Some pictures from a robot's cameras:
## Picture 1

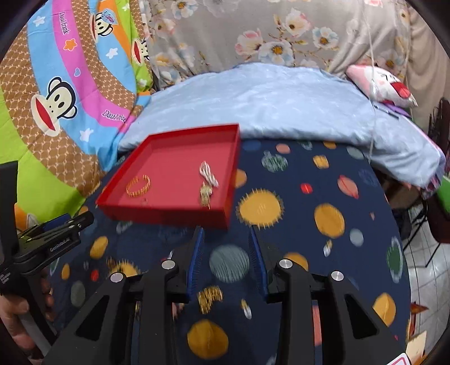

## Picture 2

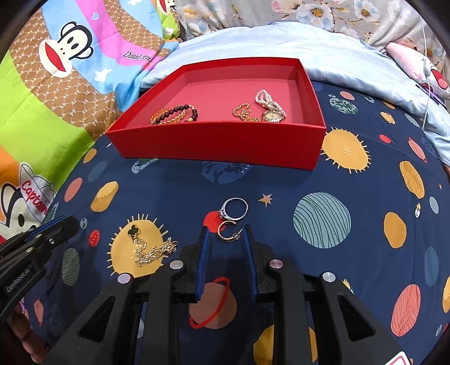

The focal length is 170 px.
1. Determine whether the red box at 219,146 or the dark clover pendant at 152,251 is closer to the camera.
the dark clover pendant
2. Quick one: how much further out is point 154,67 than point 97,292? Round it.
about 0.29 meters
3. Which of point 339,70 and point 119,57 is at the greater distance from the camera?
point 119,57
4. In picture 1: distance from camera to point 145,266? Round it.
about 0.21 meters
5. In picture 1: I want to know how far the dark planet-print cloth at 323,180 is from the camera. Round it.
about 0.28 meters
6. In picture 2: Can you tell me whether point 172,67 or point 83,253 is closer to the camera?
point 83,253
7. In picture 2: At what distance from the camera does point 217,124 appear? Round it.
about 0.13 meters
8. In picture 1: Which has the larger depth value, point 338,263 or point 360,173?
point 360,173
